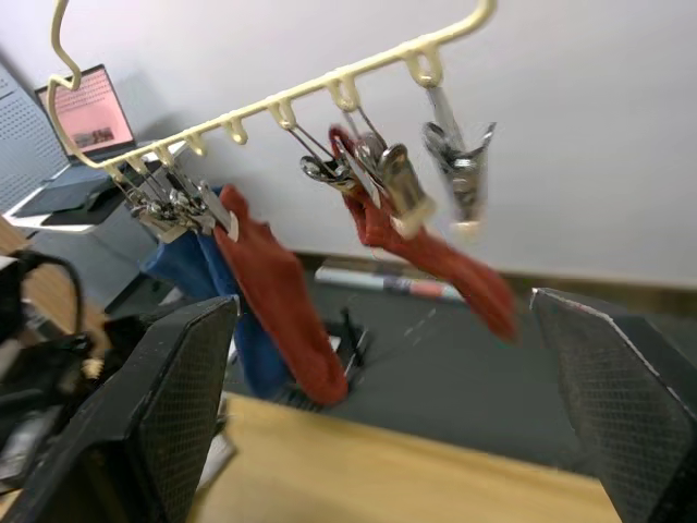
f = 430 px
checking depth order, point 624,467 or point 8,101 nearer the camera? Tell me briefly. The nearer one is point 624,467.
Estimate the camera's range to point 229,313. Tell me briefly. The depth is 10.2 cm.
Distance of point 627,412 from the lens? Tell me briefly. Close to 7.0 cm.
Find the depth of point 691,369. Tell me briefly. It's about 6.5 cm away.
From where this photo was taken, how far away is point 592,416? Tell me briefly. I'd estimate 8.1 cm.
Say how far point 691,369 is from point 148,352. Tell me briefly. Around 8.8 cm.
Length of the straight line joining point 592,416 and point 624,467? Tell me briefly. Straight line: 1.1 cm.
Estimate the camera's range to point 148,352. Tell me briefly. The depth is 7.2 cm.
